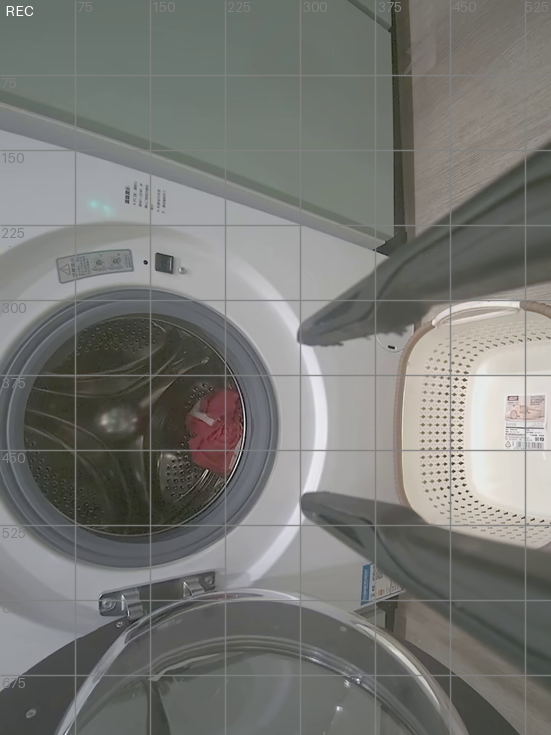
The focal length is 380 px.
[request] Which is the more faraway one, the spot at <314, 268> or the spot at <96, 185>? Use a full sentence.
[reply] Of the two, the spot at <314, 268> and the spot at <96, 185>, the farther is the spot at <314, 268>.
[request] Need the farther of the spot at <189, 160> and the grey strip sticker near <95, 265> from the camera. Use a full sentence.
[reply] Seen from the camera, of the spot at <189, 160> and the grey strip sticker near <95, 265> the further one is the spot at <189, 160>.
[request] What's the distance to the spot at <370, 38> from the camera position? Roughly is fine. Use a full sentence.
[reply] From the look of it, the spot at <370, 38> is 73 cm from the camera.
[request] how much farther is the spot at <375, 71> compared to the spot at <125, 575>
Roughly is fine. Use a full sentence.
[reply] The camera's distance to the spot at <375, 71> is greater than its distance to the spot at <125, 575> by 31 cm.
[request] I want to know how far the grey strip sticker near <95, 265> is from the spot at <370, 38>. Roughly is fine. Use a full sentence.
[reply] The segment joining the grey strip sticker near <95, 265> and the spot at <370, 38> has a length of 67 cm.
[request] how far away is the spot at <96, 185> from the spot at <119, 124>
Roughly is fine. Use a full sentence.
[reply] The Euclidean distance from the spot at <119, 124> to the spot at <96, 185> measures 9 cm.
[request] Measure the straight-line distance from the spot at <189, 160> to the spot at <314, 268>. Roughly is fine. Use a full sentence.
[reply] Between the spot at <189, 160> and the spot at <314, 268>, the distance is 22 cm.
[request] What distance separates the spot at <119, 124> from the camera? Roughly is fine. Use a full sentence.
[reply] The depth of the spot at <119, 124> is 45 cm.
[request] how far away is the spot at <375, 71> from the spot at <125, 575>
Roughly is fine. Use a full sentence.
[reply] Measured in 3D, the distance from the spot at <125, 575> to the spot at <375, 71> is 90 cm.
